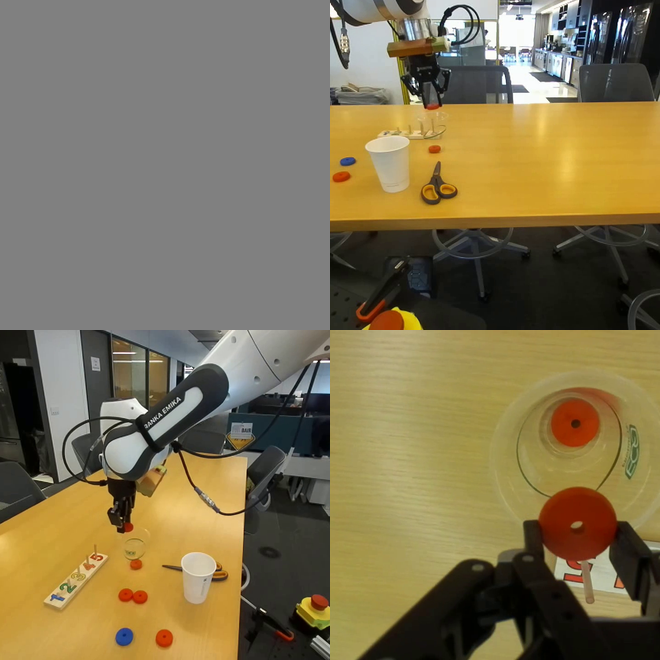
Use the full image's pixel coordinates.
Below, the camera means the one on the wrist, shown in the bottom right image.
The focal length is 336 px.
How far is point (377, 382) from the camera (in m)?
0.273
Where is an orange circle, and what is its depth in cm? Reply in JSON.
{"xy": [577, 507], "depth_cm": 16.3}
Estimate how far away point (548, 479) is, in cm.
28.5
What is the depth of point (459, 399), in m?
0.272
